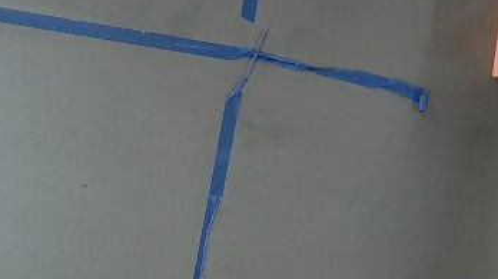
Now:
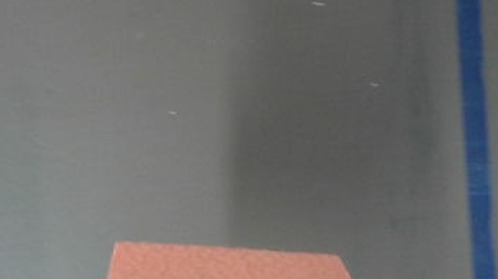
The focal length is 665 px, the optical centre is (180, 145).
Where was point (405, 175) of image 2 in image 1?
out of view
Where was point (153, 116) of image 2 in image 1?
out of view
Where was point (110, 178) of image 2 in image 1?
out of view
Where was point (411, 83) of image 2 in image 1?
out of view
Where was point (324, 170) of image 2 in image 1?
out of view
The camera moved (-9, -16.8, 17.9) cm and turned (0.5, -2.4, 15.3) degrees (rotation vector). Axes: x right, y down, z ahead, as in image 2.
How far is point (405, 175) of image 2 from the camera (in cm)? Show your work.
Same point in image 1: out of view, so can't triangulate
Depth by eye ≈ 27.3 cm
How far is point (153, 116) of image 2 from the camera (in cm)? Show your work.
Same point in image 1: out of view, so can't triangulate
Depth by eye ≈ 26.8 cm
